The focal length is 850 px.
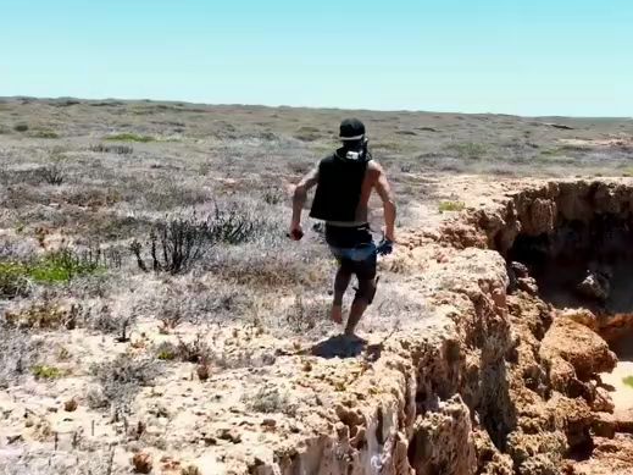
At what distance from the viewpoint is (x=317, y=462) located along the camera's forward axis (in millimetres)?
6570

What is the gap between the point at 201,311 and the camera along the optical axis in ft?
31.7

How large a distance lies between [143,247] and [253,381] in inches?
226

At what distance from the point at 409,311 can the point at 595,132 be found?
198 feet

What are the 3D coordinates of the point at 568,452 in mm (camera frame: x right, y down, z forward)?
(4250, 3605, 14109)

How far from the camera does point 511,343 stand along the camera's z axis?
13529 millimetres

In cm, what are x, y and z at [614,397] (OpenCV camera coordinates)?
(622, 335, 1737)

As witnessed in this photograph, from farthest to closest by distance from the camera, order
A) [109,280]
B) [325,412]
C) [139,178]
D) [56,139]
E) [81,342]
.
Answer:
[56,139] > [139,178] > [109,280] > [81,342] > [325,412]

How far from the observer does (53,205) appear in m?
16.0

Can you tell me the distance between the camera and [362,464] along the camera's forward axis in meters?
7.03

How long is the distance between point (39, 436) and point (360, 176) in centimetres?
359

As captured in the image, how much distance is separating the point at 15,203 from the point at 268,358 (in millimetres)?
9510

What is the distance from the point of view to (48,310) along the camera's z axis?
30.6 feet

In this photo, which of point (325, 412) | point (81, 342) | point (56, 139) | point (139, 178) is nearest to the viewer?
point (325, 412)

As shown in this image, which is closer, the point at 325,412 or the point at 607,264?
the point at 325,412

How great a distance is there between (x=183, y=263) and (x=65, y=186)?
25.4ft

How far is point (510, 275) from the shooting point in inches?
705

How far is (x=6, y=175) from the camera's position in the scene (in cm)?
1953

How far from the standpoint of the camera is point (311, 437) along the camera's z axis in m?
6.51

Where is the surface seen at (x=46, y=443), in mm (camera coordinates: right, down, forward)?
(-1810, 1391, 6167)

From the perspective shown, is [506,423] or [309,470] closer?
[309,470]

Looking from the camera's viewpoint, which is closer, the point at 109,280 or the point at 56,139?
the point at 109,280

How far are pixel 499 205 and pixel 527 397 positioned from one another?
19.8ft
